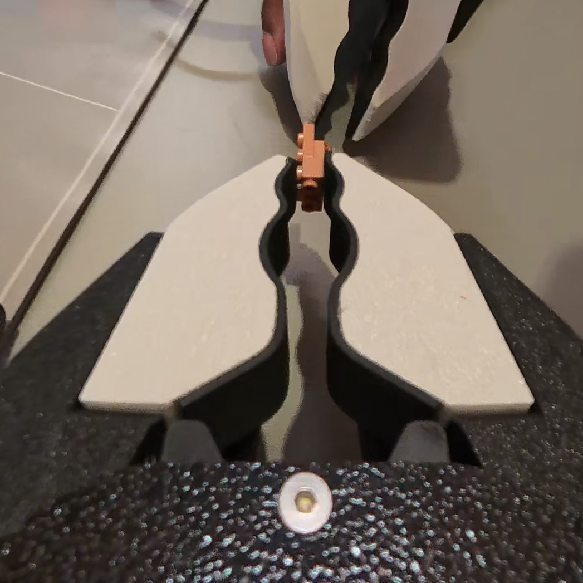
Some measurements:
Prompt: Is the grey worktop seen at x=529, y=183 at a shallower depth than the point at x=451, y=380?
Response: No.

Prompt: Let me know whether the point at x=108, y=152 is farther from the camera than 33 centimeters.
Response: No.

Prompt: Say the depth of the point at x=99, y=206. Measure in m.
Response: Depth: 0.172 meters.

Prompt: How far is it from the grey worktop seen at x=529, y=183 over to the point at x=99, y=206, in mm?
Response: Roughly 196 millimeters in a straight line.

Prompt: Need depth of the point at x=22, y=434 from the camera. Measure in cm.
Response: Roughly 6.6 centimeters.

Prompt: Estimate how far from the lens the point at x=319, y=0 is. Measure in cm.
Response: Depth: 15.0 centimeters.

